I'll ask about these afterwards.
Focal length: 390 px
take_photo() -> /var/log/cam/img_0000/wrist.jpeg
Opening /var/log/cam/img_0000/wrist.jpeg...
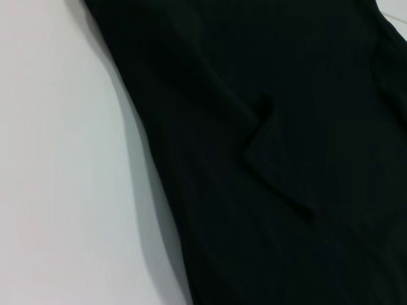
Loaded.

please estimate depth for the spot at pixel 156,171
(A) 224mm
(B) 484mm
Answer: A
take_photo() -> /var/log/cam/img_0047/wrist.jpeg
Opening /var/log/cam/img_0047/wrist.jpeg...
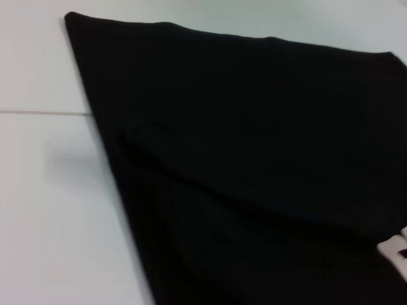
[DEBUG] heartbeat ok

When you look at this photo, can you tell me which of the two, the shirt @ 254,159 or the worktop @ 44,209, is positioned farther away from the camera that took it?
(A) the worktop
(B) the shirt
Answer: B
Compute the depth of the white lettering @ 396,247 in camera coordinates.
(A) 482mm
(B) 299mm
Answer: B
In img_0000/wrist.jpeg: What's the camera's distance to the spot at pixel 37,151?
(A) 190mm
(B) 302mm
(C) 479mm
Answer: A
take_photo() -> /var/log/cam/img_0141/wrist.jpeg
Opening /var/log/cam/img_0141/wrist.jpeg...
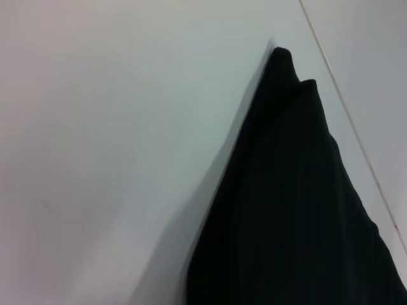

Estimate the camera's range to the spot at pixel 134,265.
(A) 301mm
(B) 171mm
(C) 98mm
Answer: B
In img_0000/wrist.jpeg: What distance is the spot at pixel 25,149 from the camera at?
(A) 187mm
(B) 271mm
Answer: A
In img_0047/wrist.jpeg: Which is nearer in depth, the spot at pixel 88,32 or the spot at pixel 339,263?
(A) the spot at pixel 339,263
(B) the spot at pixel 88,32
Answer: A
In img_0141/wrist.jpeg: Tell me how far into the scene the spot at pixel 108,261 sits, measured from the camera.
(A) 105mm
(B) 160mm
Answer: B
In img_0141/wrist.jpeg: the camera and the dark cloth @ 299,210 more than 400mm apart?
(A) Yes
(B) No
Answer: B
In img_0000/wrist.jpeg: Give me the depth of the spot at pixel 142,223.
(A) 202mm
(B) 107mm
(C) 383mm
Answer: A
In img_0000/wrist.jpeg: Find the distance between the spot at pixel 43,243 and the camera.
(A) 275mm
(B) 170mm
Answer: B
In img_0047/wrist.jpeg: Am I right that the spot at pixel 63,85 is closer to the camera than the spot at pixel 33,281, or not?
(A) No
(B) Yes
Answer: A
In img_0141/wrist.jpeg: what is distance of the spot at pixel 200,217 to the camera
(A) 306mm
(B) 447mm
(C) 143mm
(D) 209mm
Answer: D
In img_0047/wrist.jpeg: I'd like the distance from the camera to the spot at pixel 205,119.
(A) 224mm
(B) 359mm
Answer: B
